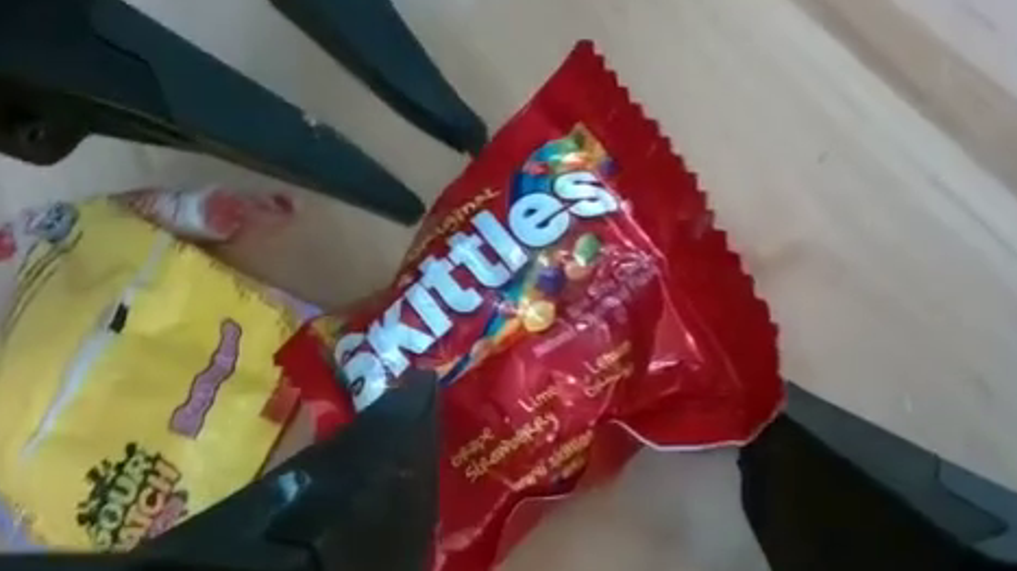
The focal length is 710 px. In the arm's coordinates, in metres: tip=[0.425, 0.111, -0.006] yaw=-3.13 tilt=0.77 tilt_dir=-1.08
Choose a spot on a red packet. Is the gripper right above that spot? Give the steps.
Red packet: at (545, 325)
Going straight down, the gripper lands at: (606, 410)
Offset right in the image ≈ -0.005 m
Offset up in the image ≈ 0.011 m
Image right, in the arm's axes = (cos(yaw), sin(yaw)) = (cos(-3.13), sin(-3.13)) = (-1.000, -0.012)
Image up, in the arm's axes = (-sin(yaw), cos(yaw)) = (0.012, -1.000)
Move = offset right × image right + offset up × image up = -0.005 × (-1.000, -0.012) + 0.011 × (0.012, -1.000) = (0.005, -0.011) m
Target = tip + move = (0.425, 0.111) + (0.005, -0.011) = (0.430, 0.100) m
Length of the move = √(0.005² + (-0.011)²) = 0.012 m
Lined up (within 0.02 m)? 0.012 < 0.02, so yes
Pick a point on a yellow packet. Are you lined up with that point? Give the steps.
Yellow packet: at (123, 412)
Going straight down, the gripper lands at: (606, 410)
Offset right in the image ≈ -0.089 m
Offset up in the image ≈ 0.002 m
Image right, in the arm's axes = (cos(yaw), sin(yaw)) = (cos(-3.13), sin(-3.13)) = (-1.000, -0.012)
Image up, in the arm's axes = (-sin(yaw), cos(yaw)) = (0.012, -1.000)
Move = offset right × image right + offset up × image up = -0.089 × (-1.000, -0.012) + 0.002 × (0.012, -1.000) = (0.089, -0.001) m
Target = tip + move = (0.425, 0.111) + (0.089, -0.001) = (0.514, 0.110) m
Length of the move = √(0.089² + (-0.001)²) = 0.089 m
Lined up (within 0.02 m)? 0.089 ≥ 0.02, so no
